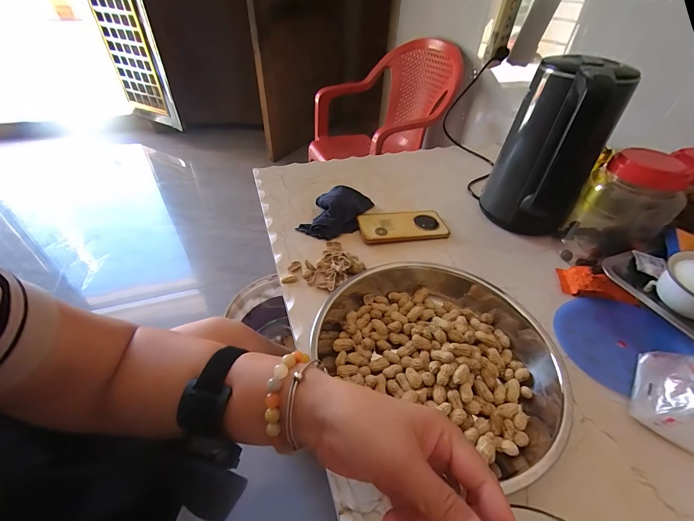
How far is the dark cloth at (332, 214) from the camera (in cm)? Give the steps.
Edges: (354, 189), (319, 239)
Actual span across the view ≈ 11.7 cm
Span in the image = √((354 - 319)² + (239 - 189)²) = 61 px
Focal length ≈ 310 px
Distance from the camera = focal length · actual span / span in the image = 310 · 11.7 / 61 = 59.5 cm
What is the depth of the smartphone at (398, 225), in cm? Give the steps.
Edges: (359, 230), (444, 222)
Actual span across the view ≈ 16.0 cm
Span in the image = √((444 - 359)² + (230 - 222)²) = 85 px
Distance from the camera = focal length · actual span / span in the image = 310 · 16.0 / 85 = 58.4 cm
